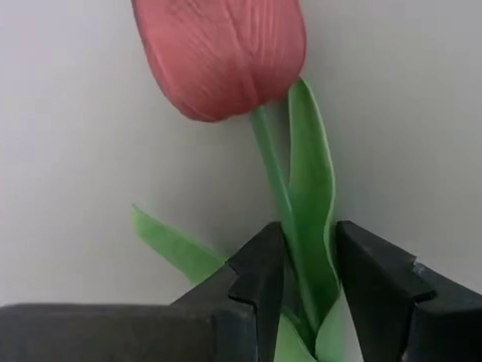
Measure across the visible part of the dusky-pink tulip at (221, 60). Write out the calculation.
Actual size: about 3.5 cm
Edge pixels: (148, 60), (303, 60)
Size in pixels = 303 - 148 = 155 px
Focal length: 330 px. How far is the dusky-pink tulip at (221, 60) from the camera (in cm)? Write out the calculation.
Depth = focal length * actual size / size in pixels = 330 * 3.5 / 155 = 7.5 cm
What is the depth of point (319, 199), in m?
0.094
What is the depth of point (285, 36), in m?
0.073
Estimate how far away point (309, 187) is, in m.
0.094
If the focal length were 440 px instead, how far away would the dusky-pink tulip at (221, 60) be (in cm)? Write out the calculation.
Depth = focal length * actual size / size in pixels = 440 * 3.5 / 155 = 9.9 cm
